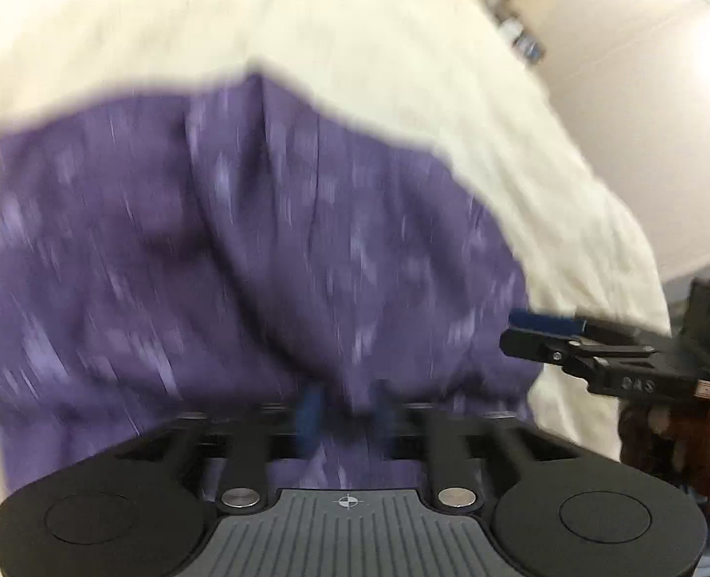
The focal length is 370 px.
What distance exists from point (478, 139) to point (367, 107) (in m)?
0.198

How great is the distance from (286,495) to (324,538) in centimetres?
1.4

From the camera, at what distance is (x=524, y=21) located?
4.347 ft

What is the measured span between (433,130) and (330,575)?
0.415m

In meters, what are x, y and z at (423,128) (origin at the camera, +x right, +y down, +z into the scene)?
(0.074, -0.175, 0.368)

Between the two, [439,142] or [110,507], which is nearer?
[110,507]

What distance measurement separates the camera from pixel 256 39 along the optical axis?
279 millimetres

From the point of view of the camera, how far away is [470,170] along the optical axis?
1.331ft

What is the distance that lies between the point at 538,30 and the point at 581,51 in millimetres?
256

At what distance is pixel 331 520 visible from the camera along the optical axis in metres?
0.057

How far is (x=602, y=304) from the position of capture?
42.8cm

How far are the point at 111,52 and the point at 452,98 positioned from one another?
1.360 ft

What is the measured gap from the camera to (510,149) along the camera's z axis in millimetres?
465

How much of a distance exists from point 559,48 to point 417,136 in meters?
1.865

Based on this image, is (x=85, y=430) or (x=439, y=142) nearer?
(x=85, y=430)

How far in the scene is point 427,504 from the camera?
0.201ft

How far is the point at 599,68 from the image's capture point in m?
1.337

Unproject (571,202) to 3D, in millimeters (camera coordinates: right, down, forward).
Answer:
(331, -135, 480)

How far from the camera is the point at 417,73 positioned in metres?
0.411

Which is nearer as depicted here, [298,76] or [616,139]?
[298,76]

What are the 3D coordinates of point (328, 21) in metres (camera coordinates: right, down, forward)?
(-0.029, -0.321, 0.352)

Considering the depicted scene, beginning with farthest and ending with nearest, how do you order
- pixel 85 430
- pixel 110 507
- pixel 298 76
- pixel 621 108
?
pixel 621 108, pixel 298 76, pixel 85 430, pixel 110 507

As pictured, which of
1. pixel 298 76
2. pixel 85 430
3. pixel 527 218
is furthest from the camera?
pixel 527 218
